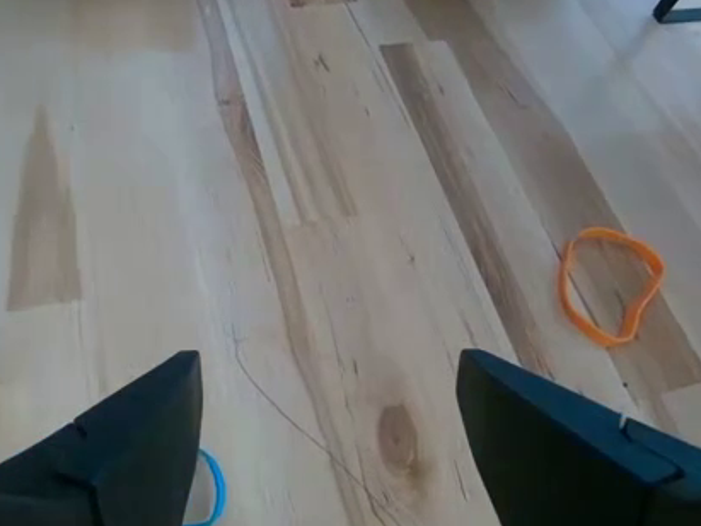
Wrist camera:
The estimated depth of pixel (278, 26) from the camera is 0.330 m.
The depth of pixel (681, 55) minus the depth of pixel (212, 217) comes out to 0.126 m.
The camera is separated from pixel (174, 156) by 0.272 m.
Between pixel (425, 26) and pixel (256, 345), the more distant from the lens is pixel (425, 26).
The scene depth at pixel (553, 477) is 0.078 m.
